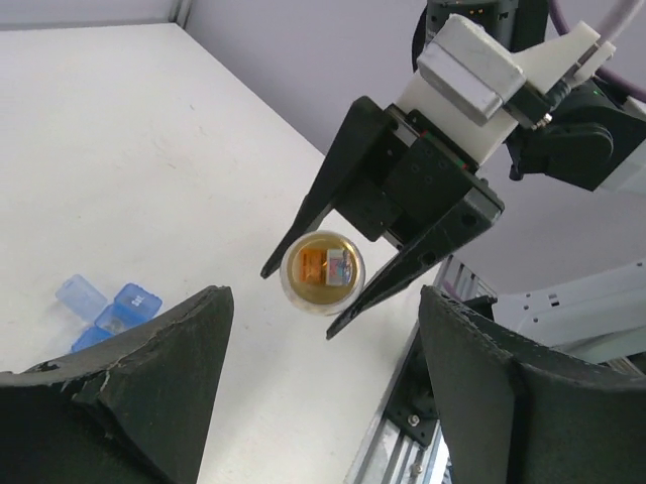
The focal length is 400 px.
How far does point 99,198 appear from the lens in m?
0.456

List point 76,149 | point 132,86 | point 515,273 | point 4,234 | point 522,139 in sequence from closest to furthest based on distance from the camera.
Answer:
point 522,139 → point 4,234 → point 76,149 → point 132,86 → point 515,273

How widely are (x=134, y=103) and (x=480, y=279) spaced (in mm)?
694

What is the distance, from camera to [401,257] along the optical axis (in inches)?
9.14

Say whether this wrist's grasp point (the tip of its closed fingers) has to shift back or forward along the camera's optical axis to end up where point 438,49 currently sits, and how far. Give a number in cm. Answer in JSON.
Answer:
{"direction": "forward", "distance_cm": 2.0}

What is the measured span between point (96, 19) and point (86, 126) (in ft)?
0.952

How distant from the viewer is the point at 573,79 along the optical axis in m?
0.169

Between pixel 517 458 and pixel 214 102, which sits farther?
pixel 214 102

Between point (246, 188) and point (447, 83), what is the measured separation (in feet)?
1.501

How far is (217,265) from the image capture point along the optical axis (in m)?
0.487

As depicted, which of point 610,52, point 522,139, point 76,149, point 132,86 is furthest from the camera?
point 132,86

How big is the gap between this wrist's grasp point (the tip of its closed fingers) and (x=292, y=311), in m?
0.364

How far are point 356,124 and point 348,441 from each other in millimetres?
360

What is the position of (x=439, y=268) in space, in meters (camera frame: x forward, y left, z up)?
(0.744, -0.218, -0.043)

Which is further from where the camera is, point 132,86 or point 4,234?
point 132,86

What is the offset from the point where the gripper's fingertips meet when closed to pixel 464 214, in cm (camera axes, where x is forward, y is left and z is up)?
(6.0, -7.5, 3.5)

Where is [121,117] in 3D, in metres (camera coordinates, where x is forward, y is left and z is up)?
(0.549, 0.282, 0.180)

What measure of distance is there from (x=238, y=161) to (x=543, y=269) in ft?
1.906

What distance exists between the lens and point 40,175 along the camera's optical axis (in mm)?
434

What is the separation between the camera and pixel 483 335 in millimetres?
93

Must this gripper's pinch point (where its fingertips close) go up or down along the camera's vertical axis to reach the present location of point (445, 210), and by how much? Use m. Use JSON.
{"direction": "up", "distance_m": 0.039}

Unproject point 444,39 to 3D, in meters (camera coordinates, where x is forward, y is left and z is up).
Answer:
(0.168, -0.052, 0.088)

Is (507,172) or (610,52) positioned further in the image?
(507,172)

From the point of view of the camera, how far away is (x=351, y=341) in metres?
0.526

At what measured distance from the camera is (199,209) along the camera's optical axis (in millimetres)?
524

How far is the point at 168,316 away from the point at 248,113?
0.666 metres

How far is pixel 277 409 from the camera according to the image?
16.42 inches
